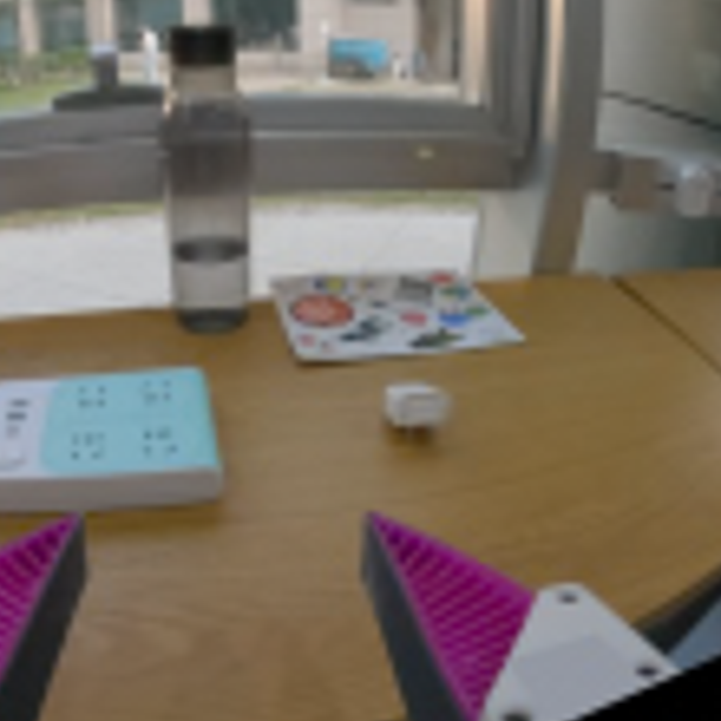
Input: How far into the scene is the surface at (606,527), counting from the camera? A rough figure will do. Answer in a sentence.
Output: Relative to the camera, the surface at (606,527) sits at a depth of 33 centimeters.
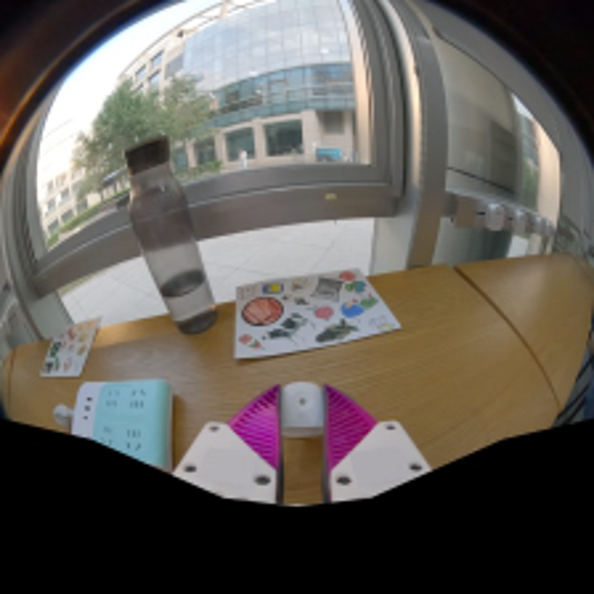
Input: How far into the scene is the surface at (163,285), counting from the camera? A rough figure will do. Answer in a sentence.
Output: Relative to the camera, the surface at (163,285) sits at a depth of 25 centimeters.
